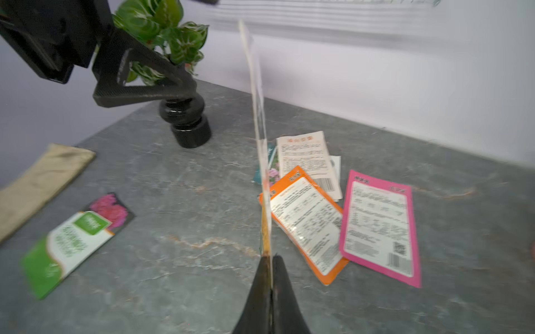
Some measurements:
[request] In the real world, how wide is the pink packet seen at (377, 233)? I need it in millimetres.
[reply] 117 mm
[request] I need the actual distance from the pink packet seen at (377, 233) to the orange-backed packet seen at (307, 213), not the on-screen one. I need it in millimetres.
[reply] 116 mm
